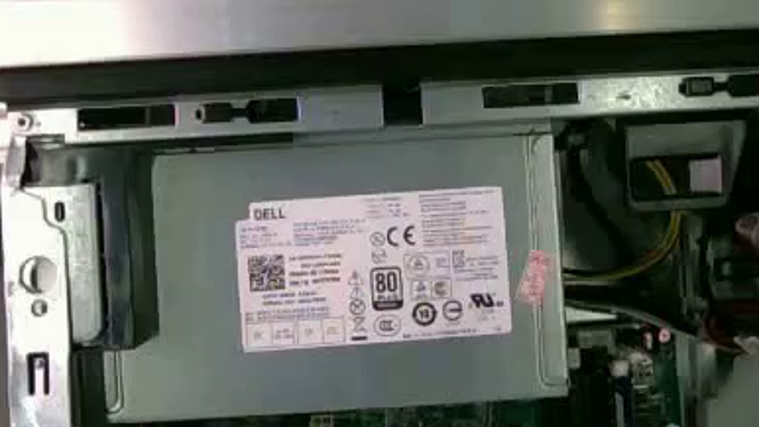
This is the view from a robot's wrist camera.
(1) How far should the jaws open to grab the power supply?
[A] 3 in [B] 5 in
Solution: A
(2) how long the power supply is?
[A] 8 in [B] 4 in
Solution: B
